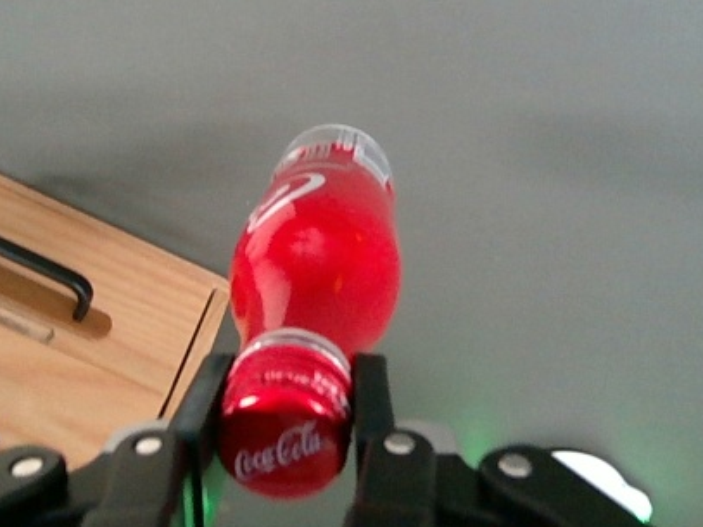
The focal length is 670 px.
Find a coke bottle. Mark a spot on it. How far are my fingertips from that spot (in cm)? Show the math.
Where the fingertips would meet: pixel (284, 393), depth ≈ 15.5 cm
Coke bottle: pixel (315, 268), depth ≈ 18.0 cm
Forward = object depth − fingertip depth = 18.0 − 15.5 = 2.5 cm
Right of the fingertips ≈ 0.7 cm
Down from the fingertips ≈ -2.5 cm
Distance = √(forward² + right² + down²) = √(2.5² + 0.7² + (-2.5)²) = 3.6 cm
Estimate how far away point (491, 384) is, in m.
0.66
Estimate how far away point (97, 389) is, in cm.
44.2
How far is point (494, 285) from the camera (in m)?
0.62
